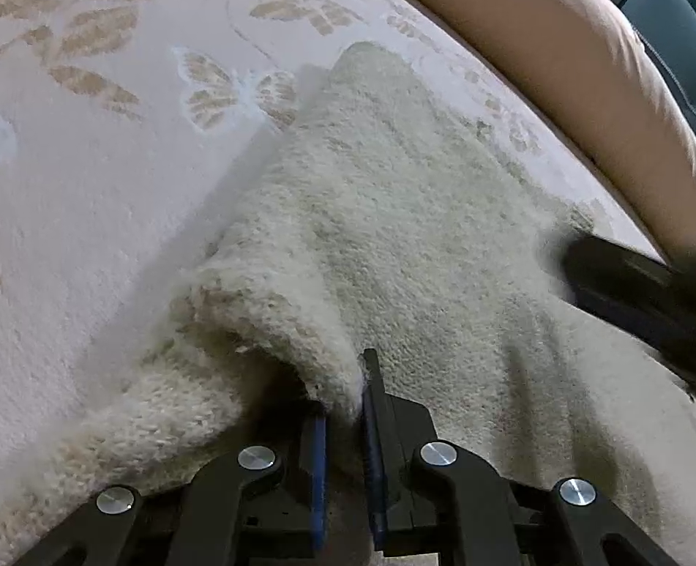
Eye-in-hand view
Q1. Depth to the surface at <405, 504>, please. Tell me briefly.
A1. I'd estimate 7.3cm.

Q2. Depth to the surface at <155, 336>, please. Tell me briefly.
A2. I'd estimate 9.9cm.

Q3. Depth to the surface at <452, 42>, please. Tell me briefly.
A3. I'd estimate 46.4cm.

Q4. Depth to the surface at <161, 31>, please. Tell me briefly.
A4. I'd estimate 16.0cm.

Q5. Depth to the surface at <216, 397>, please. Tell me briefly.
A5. I'd estimate 9.4cm.

